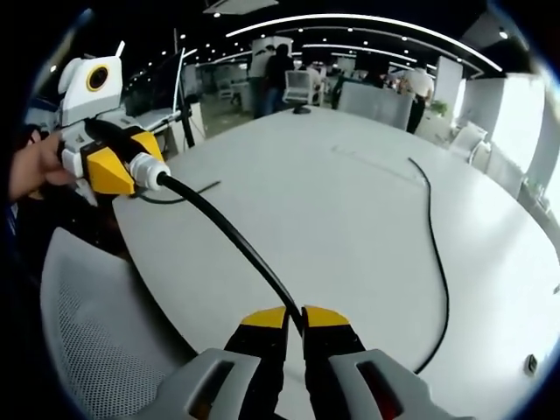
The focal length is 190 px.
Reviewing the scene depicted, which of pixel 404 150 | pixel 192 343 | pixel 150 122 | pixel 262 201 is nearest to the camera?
pixel 192 343

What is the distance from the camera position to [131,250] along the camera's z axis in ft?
0.860

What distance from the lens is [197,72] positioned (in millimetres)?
3282

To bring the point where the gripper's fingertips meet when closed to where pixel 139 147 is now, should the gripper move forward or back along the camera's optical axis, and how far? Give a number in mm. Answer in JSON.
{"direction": "back", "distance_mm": 24}

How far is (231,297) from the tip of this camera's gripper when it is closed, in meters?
0.132

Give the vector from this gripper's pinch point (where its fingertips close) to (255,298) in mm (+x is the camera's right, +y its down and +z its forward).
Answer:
(-46, 44, 96)

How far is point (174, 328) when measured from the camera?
186 millimetres

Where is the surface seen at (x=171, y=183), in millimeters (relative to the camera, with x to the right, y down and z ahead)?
(-67, -19, 90)

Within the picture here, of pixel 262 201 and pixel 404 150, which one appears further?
pixel 404 150

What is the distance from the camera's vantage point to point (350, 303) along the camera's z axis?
0.215 metres

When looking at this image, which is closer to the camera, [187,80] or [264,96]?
[264,96]

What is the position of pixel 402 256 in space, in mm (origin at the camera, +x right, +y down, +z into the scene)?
(191, 66, 262)

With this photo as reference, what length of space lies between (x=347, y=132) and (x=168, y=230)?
714 millimetres

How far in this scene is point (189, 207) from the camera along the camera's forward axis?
13.70 inches

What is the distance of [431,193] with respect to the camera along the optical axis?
1.285ft

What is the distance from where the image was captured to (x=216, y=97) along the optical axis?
387.6cm

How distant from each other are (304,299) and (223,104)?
5.032 meters

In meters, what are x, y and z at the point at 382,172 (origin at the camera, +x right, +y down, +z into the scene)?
(0.260, -0.121, 0.452)

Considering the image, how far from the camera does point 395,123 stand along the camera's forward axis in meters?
0.844

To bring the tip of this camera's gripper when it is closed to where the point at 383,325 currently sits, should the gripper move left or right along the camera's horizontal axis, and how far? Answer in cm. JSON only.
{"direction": "right", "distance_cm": 12.0}

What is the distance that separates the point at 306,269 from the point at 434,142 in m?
3.343

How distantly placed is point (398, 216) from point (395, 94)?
925mm

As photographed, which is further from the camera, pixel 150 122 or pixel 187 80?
pixel 187 80

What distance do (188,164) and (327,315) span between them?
56.1cm

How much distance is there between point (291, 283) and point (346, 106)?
43.73 inches

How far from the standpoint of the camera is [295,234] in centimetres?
30.1

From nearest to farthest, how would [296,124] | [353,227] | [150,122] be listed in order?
[353,227] → [150,122] → [296,124]
